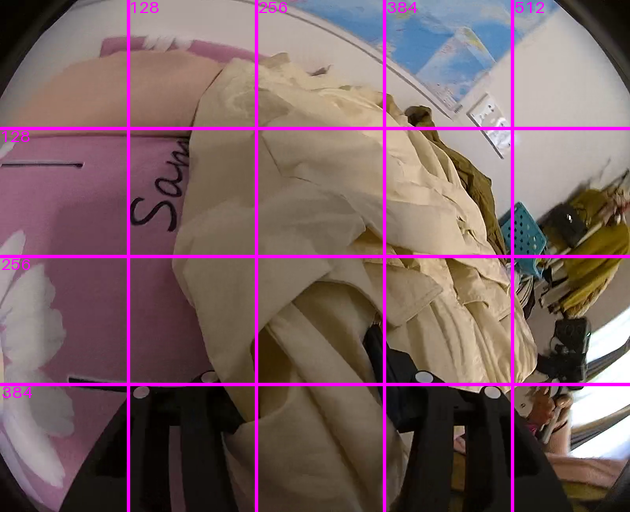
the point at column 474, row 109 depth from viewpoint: 0.40 metres
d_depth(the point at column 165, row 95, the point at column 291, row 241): 0.05 metres
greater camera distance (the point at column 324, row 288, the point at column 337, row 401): the point at column 324, row 288
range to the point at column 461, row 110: 0.40 metres
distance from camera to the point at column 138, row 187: 0.14 metres
